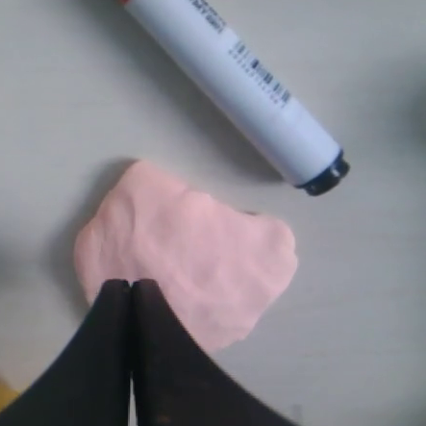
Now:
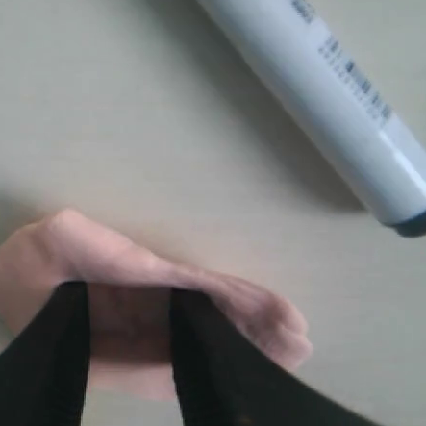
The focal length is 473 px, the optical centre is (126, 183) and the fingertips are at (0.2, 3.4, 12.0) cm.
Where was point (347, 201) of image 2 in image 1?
[270, 172]
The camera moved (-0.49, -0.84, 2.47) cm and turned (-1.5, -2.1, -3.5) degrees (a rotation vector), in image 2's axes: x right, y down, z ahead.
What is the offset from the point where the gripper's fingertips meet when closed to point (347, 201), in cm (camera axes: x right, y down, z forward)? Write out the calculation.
Match in image 1: (270, 172)
Lens distortion: small
Without the rotation = (270, 172) rotated by (1.5, 2.1, 3.5) degrees = (290, 169)
Parallax in x = 290 - 347 = -57 px
Pixels from centre = 290 - 126 = 164 px
Depth = (focal length * move right - pixels from centre * move ahead) / parallax = (473 * (-0.49) - 164 * 2.47) / (-57) = (-231.77 - 405.08) / (-57) = -636.85 / (-57) = 11.2 cm
Right of the camera = (x - centre x) * depth / focal length = (347 - 126) * 11.2 / 473 = 5.2 cm
Down from the camera = (y - centre y) * depth / focal length = (201 - 183) * 11.2 / 473 = 0.4 cm
Offset = (right, down, depth) - fingertips = (5.2, 0.4, 11.2) - (0.2, 3.4, 12.0) = (5.0, -3.0, -0.8) cm
Would the fingertips close on that exact spot? no
